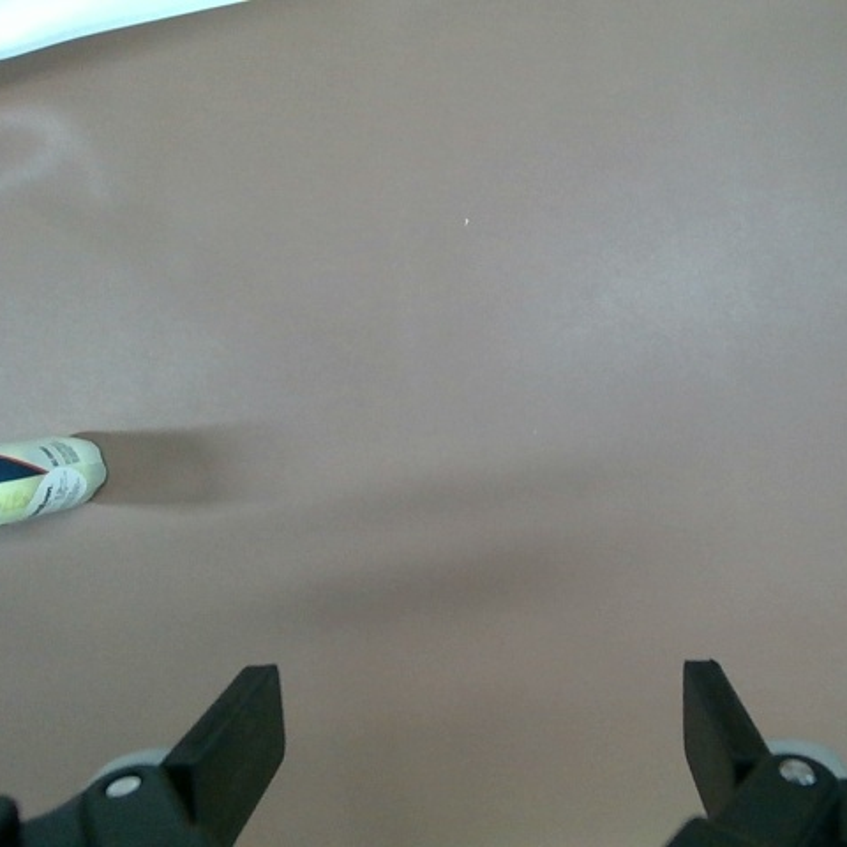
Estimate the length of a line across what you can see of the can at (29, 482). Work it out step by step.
Actual size ≈ 6.8 cm
Edges: (21, 442), (36, 516)
Size in the image = √((36 - 21)² + (516 - 442)²) = 76 px
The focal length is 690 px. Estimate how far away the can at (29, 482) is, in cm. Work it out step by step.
Depth = focal length · actual size / size in the image = 690 · 6.8 / 76 = 61.7 cm
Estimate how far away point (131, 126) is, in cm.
65.9
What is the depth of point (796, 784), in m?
0.10
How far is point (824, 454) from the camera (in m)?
0.64
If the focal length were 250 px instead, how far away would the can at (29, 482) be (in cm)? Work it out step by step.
Depth = focal length · actual size / size in the image = 250 · 6.8 / 76 = 22.4 cm
